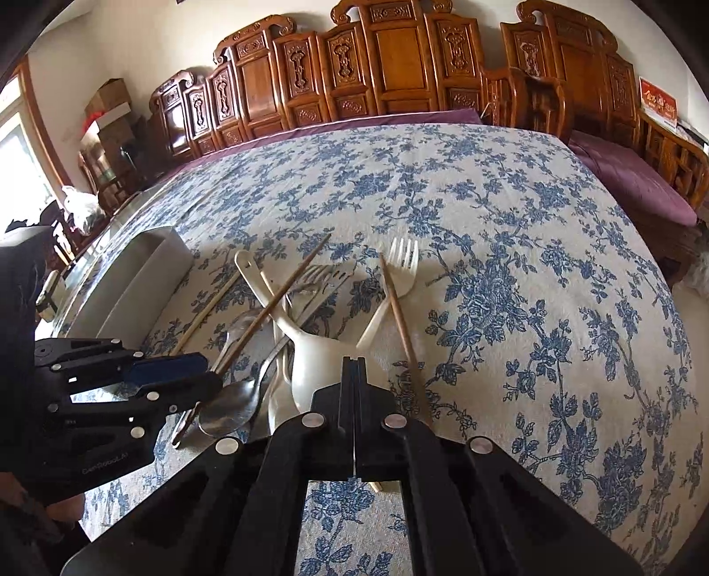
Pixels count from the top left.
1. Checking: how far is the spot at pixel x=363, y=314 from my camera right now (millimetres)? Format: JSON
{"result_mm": 198}
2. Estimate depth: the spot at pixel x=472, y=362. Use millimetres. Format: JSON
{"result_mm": 156}
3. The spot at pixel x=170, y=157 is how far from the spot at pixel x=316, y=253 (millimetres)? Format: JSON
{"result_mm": 1927}
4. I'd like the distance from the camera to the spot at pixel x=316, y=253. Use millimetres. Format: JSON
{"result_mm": 247}
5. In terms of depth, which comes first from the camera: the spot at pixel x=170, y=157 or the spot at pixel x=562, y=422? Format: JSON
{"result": "spot at pixel x=562, y=422"}
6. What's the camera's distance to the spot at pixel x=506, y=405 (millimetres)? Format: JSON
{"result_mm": 134}
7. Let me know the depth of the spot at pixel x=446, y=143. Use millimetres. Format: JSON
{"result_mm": 377}
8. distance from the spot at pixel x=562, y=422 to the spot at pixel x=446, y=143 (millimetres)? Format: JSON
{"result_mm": 422}
